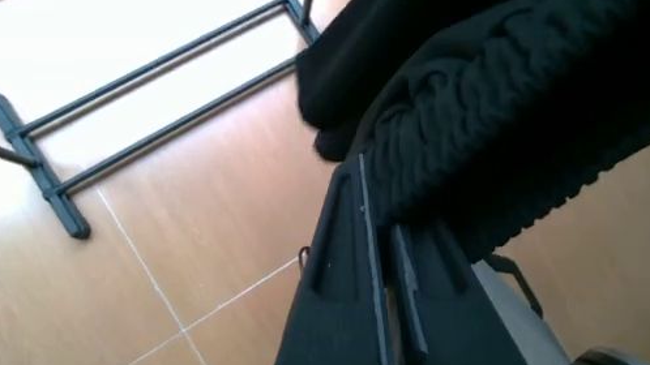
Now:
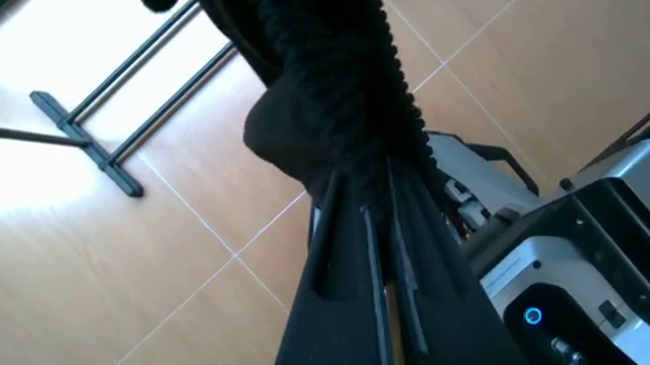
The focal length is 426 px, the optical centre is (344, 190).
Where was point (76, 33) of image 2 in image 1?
[61, 42]
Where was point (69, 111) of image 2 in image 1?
[26, 122]
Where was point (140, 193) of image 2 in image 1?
[85, 235]
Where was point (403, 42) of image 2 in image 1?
hidden
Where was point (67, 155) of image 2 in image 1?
[6, 174]
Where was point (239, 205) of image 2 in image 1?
[200, 269]
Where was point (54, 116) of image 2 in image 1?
[4, 124]
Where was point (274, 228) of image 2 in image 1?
[235, 304]
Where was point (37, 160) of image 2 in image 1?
out of view
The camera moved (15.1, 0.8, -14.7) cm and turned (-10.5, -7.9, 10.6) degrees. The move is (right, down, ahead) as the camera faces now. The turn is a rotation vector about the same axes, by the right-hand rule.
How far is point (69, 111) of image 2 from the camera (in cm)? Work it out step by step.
In image 1: (26, 122)
Lens distortion: too large to triangulate
Depth by eye: about 152.1 cm
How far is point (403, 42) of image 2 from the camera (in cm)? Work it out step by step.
In image 1: hidden, so can't triangulate
Depth by eye: about 142.7 cm
